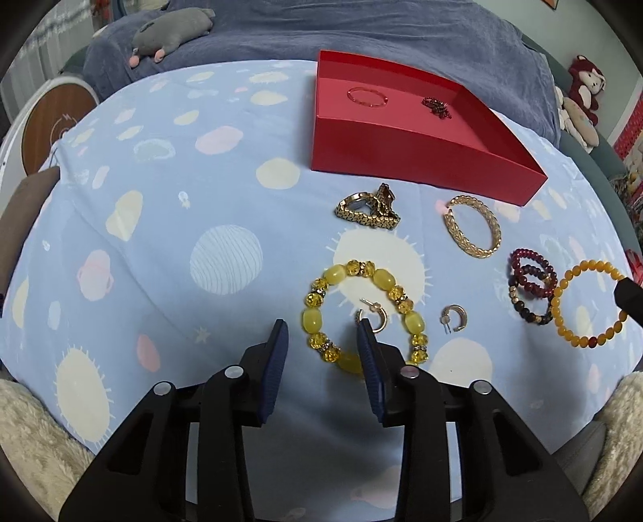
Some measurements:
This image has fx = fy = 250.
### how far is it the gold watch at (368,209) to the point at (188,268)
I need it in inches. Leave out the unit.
5.0

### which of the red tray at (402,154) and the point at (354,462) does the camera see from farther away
red tray at (402,154)

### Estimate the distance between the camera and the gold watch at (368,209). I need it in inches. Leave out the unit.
6.8

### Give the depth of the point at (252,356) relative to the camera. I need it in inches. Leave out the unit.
3.5

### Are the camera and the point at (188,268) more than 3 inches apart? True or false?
true

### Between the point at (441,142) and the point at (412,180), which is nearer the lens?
point at (441,142)

